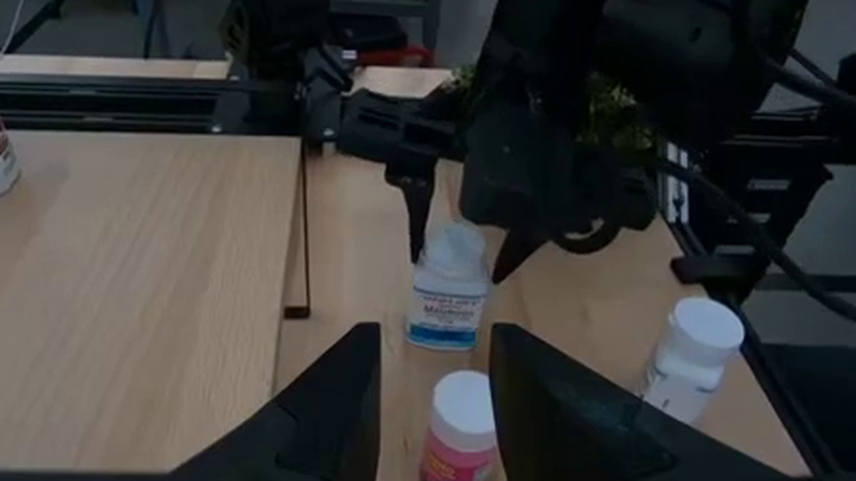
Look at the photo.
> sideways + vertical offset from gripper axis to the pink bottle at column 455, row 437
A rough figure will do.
Right by 2 cm; down by 14 cm
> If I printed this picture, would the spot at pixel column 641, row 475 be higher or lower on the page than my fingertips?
Lower
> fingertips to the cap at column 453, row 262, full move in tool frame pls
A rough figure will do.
Right by 3 cm; down by 9 cm; forward by 27 cm
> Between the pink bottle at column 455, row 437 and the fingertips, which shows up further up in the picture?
The fingertips
